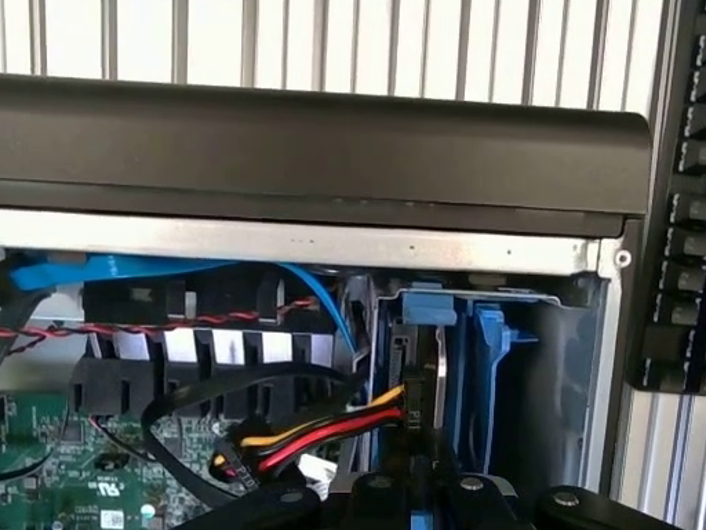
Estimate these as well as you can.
<question>Is the distance from the camera to the point at (338, 354) smaller than the distance from the camera to the point at (68, 133)? Return a boolean.</question>
<answer>False</answer>
<question>Guess how far the point at (24, 320) is from the lens. Report lengths in centimeters.</question>
<answer>19.9</answer>
<question>At what distance from the camera does the point at (462, 500) appear, in centimeters?</question>
<answer>9.8</answer>
<question>In terms of depth, which comes first from the camera: the point at (526, 319) or the point at (106, 177)?</question>
<answer>point at (106, 177)</answer>
<question>What's the depth of the point at (344, 282) in this frame, in centimeters?</question>
<answer>22.6</answer>
